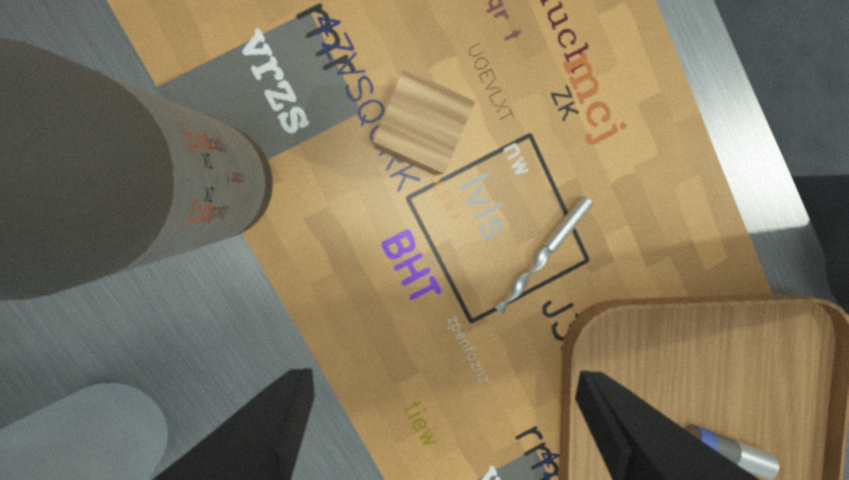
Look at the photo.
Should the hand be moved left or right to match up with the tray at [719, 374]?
Right.
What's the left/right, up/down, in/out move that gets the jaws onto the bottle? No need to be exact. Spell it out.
Three inches to the left / two inches up / zero inches back.
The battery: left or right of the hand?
Right.
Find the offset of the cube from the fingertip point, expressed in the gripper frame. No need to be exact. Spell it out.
Zero inches to the left / two inches up / four inches forward.
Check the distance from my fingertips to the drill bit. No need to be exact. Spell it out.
Five inches.
